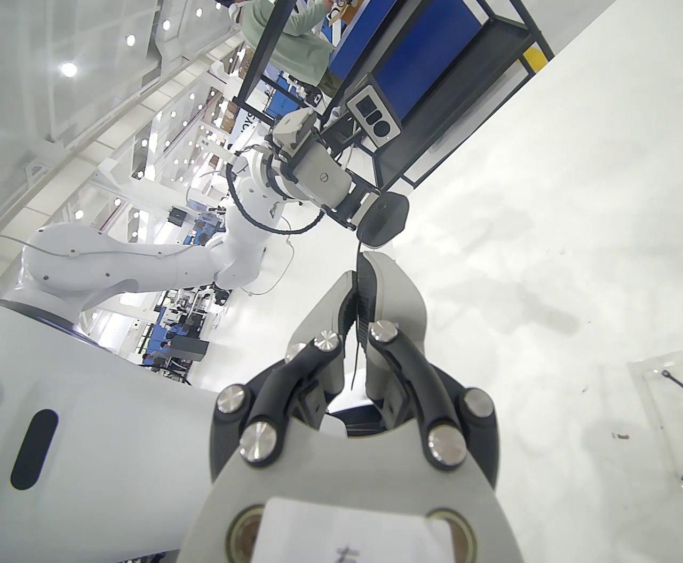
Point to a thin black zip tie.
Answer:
[355,359]

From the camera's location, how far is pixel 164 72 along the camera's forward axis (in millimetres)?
4678

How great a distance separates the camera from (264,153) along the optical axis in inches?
11.08

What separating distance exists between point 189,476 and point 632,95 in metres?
0.708

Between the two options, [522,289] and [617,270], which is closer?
[617,270]

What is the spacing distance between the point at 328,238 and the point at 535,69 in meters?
2.026

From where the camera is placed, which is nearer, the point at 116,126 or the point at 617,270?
the point at 617,270

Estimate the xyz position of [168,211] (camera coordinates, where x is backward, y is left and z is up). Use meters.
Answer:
(-4.957, 3.819, 1.209)

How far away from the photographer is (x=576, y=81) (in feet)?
1.113

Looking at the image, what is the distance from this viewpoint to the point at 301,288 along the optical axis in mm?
2716

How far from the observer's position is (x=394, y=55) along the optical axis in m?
1.160

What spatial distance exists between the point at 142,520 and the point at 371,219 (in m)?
0.421

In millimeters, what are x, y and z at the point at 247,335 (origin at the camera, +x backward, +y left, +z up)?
(-3447, 1467, -888)

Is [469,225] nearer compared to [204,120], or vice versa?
[469,225]

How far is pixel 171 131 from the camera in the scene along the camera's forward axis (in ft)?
16.851

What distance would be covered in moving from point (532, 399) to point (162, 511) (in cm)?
43.8

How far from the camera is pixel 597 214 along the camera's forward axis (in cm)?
26.9

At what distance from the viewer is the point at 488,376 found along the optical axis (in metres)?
0.301
